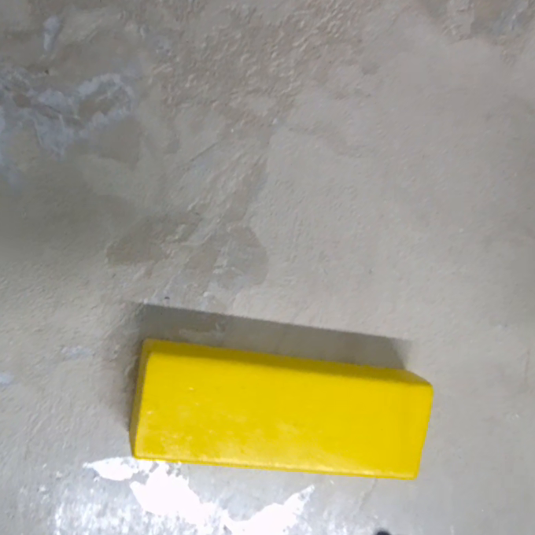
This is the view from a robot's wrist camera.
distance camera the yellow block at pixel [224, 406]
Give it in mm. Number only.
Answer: 153
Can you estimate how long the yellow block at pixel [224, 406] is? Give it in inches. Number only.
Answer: 3.6
